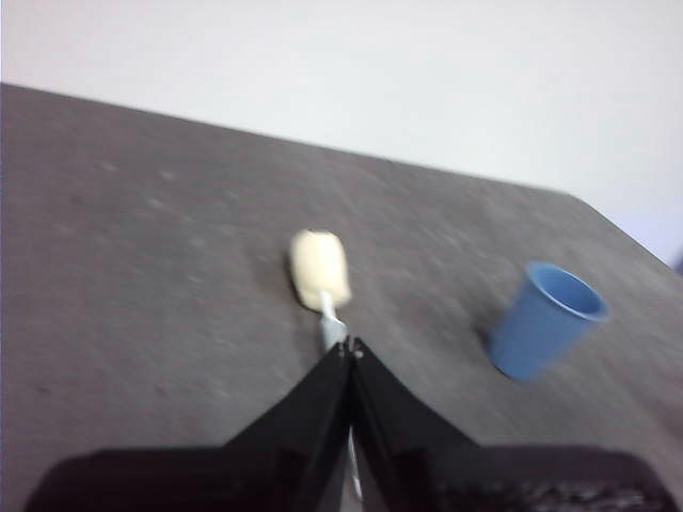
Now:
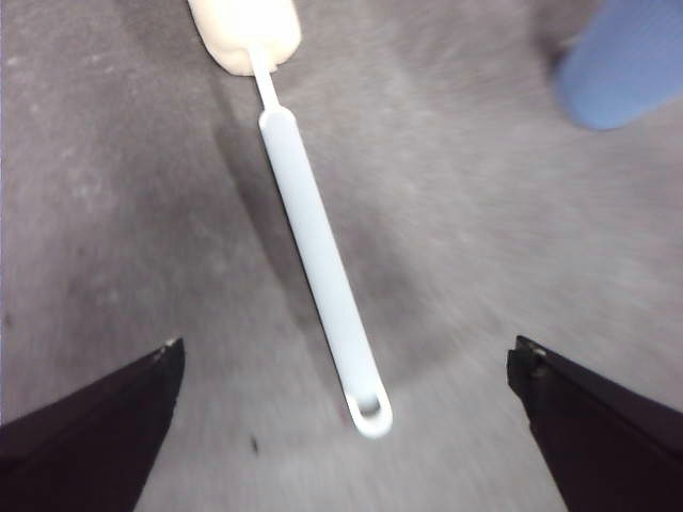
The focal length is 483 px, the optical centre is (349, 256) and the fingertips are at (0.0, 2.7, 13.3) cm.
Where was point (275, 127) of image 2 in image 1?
[334, 328]
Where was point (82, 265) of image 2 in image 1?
[211, 374]
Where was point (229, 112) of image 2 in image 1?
[301, 325]
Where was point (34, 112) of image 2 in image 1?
[201, 303]
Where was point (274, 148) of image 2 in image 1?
[330, 338]
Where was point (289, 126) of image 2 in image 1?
[342, 329]
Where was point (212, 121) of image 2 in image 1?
[292, 326]
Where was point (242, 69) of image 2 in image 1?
[315, 304]
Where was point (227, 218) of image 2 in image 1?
[292, 371]
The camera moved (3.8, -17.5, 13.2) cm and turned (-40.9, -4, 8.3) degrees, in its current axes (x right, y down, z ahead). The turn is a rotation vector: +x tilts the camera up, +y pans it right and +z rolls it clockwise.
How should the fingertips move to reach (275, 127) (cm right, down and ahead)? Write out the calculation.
In image 1: (334, 328)
Lens distortion: small
Corrected for the turn = (334, 328) rotated by (40.9, 4, -8.3) degrees = (353, -51)
Disparity in y = -51 - 127 = -178 px
Pixels from centre = -51 - 256 = -307 px
Depth = (focal length * move down - pixels from centre * move ahead) / disparity = (483 * (-17.5) - (-307) * 13.2) / (-178) = (-8452.5 - (-4052.4)) / (-178) = -4400.1 / (-178) = 24.7 cm
Right of the camera = (x - centre x) * depth / focal length = (275 - 349) * 24.7 / 483 = -3.8 cm
Down from the camera = (y - centre y) * depth / focal length = (127 - 256) * 24.7 / 483 = -6.6 cm
From the fingertips = (right, down, depth) - fingertips = (-3.8, -6.6, 24.7) - (0.0, 2.7, 13.3) = (-3.8, -9.3, 11.4) cm
Between the fingers? no
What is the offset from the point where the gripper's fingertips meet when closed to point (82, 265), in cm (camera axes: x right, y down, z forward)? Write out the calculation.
In image 1: (211, 374)
Lens distortion: small
Corrected for the turn = (211, 374) rotated by (40.9, 4, -8.3) degrees = (232, 29)
Disparity in y = 29 - 265 = -236 px
Pixels from centre = 29 - 256 = -227 px
Depth = (focal length * move down - pixels from centre * move ahead) / disparity = (483 * (-17.5) - (-227) * 13.2) / (-236) = (-8452.5 - (-2996.4)) / (-236) = -5456.1 / (-236) = 23.1 cm
Right of the camera = (x - centre x) * depth / focal length = (82 - 349) * 23.1 / 483 = -12.8 cm
Down from the camera = (y - centre y) * depth / focal length = (265 - 256) * 23.1 / 483 = 0.4 cm
From the fingertips = (right, down, depth) - fingertips = (-12.8, 0.4, 23.1) - (0.0, 2.7, 13.3) = (-12.8, -2.3, 9.8) cm
Between the fingers? no
